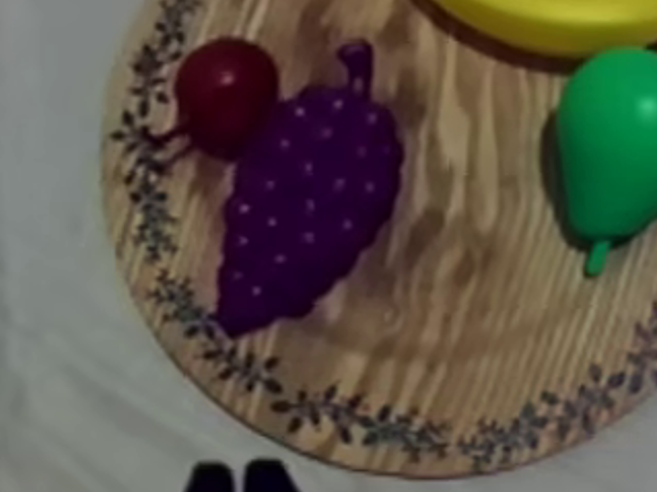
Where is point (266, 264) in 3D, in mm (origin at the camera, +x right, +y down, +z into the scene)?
(-28, 8, 362)

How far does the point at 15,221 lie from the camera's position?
42.7 cm

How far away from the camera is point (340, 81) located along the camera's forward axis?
1.308ft

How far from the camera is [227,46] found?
0.372 m

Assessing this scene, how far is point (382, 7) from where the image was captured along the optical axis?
1.324ft

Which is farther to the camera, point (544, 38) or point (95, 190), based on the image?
point (95, 190)

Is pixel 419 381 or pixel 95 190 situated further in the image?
pixel 95 190

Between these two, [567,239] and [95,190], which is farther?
[95,190]

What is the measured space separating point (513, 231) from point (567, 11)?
0.352 ft

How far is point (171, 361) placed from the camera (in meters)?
0.381

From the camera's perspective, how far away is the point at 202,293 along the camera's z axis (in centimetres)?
38.5

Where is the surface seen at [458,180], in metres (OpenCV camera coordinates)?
(0.062, -0.032, 0.379)

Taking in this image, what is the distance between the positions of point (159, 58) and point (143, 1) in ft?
0.162

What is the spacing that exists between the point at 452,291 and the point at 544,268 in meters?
0.045

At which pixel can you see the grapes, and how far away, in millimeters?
[309,208], 348 millimeters

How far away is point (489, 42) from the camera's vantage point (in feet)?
1.273

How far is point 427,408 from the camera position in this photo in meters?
0.357

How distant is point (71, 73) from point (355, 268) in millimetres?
204
